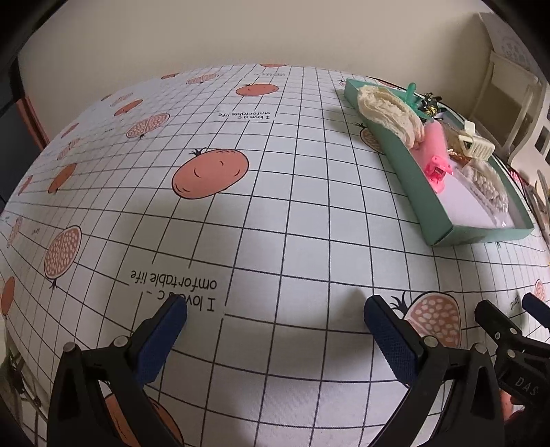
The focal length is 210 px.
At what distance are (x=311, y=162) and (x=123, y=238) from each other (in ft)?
0.563

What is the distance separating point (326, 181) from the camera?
0.540 feet

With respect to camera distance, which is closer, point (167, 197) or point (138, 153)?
point (167, 197)

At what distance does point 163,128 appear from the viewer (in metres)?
0.224

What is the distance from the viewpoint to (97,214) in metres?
0.151

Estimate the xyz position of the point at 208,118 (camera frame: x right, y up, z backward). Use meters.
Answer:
(-0.084, 0.151, -0.230)

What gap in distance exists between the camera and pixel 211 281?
0.395ft

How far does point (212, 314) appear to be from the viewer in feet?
0.361

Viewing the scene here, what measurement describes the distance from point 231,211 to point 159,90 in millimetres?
427

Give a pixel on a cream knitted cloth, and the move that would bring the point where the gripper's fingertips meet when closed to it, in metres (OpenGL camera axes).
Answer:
(388, 113), offset (0.105, 0.146, -0.017)

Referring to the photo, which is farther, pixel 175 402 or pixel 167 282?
pixel 167 282

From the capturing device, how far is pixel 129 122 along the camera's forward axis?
257 mm

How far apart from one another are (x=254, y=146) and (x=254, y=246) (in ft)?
0.356

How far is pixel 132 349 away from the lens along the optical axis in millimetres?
57

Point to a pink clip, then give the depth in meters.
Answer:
[437,162], 0.140 meters

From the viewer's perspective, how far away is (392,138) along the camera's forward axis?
0.547 feet

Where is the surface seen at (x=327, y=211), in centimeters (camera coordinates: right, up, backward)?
(3.9, 1.8, -14.8)

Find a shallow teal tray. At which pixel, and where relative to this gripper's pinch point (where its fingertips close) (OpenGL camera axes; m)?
(406, 162), offset (0.117, 0.100, -0.021)

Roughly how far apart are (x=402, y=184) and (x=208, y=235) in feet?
0.560

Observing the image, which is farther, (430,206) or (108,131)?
(108,131)
